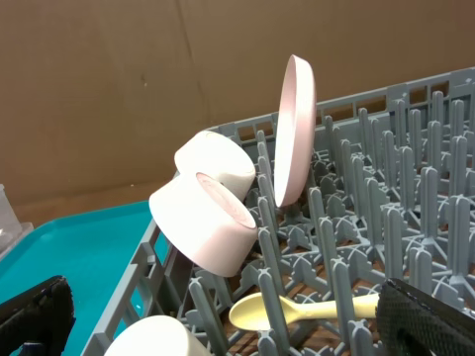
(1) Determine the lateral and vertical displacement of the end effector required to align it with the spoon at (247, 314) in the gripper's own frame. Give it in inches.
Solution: 0.8 to the right; 5.7 down
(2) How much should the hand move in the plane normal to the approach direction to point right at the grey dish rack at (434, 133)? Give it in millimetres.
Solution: 248 to the right; 40 down
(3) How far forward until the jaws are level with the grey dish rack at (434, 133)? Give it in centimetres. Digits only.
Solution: 29.3
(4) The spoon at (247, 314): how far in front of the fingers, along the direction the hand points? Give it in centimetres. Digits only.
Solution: 12.3
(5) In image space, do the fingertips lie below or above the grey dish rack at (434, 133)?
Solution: below
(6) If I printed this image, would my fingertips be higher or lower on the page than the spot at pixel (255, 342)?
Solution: higher
